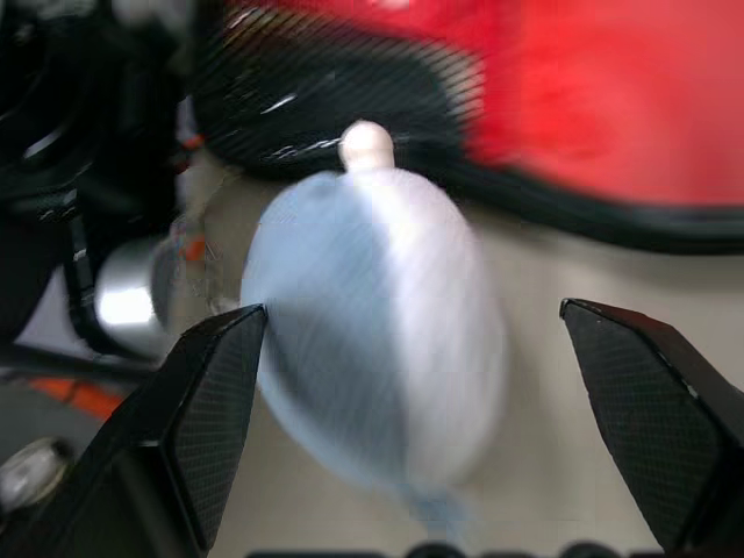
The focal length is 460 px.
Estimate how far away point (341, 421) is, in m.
0.092
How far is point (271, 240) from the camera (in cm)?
11.0
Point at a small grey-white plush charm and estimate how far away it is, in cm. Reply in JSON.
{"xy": [384, 365], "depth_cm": 8.7}
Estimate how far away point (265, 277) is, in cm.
10.5
